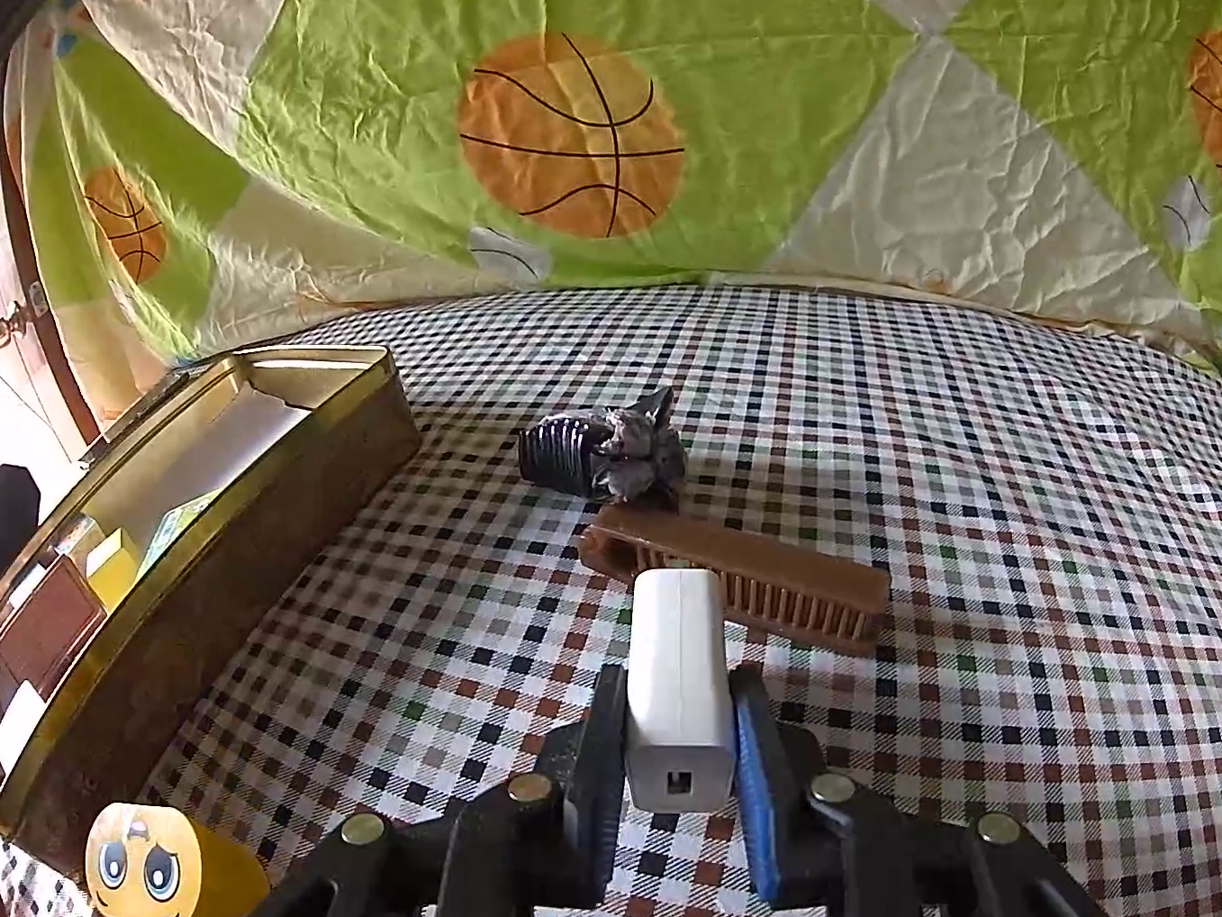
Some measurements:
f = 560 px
1. How wide does the hand have to open to take the white adapter?
about 20 mm
2. The black clip at (601, 450) from the brown brush at (786, 581), distance?
about 66 mm
3. how far away is the white adapter from the camera in this shot
about 108 mm
4. Distance of the white adapter at (678, 667) relative to the checked table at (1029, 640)?
about 127 mm
5. Let me know the depth of the brown brush.
about 151 mm
